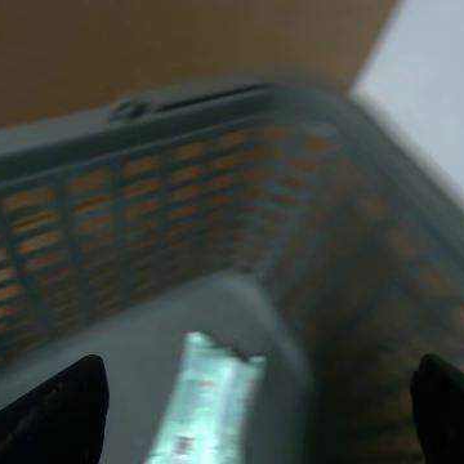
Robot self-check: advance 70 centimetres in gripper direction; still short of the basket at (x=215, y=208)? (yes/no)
No.

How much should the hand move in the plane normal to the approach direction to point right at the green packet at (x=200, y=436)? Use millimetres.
49 millimetres left and 246 millimetres down.

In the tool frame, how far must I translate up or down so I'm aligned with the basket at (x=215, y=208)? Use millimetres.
70 millimetres down.

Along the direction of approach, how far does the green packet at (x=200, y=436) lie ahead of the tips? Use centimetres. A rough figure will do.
18 centimetres.

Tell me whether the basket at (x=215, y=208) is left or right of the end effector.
Left.

